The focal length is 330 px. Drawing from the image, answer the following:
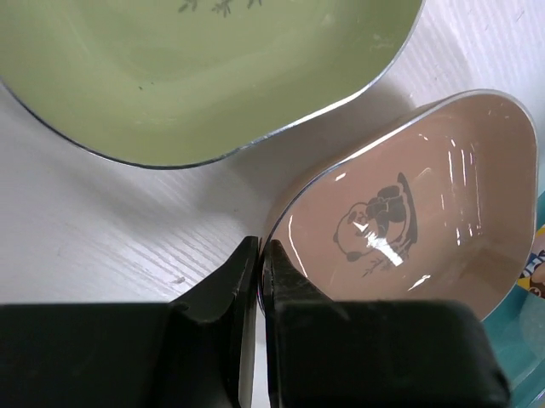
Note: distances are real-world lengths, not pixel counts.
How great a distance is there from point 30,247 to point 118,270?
1.39 inches

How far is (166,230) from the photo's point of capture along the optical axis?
0.498 ft

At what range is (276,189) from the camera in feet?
0.532

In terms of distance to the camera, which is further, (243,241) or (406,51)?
(406,51)

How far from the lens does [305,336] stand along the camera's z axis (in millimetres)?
31

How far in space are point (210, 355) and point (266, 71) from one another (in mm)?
118

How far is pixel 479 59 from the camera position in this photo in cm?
17.6

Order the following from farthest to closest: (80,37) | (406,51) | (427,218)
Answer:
(427,218) → (406,51) → (80,37)

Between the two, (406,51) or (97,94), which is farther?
(406,51)

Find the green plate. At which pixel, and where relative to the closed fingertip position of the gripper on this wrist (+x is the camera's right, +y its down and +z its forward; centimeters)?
(214, 76), offset (-1.8, -6.9, -1.7)

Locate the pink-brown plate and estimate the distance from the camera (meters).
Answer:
(426,213), 0.188 meters

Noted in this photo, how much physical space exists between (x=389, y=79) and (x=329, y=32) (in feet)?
0.141

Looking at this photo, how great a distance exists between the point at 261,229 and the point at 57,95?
100 mm

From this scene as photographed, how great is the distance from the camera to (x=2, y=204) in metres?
0.126

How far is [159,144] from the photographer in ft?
0.389

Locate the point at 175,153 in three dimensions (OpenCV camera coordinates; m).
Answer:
(-0.034, -0.019, 0.114)

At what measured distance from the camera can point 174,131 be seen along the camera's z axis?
0.127m

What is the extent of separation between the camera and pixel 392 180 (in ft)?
0.561

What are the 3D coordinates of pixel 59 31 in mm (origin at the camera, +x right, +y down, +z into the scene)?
(-73, -60, 111)
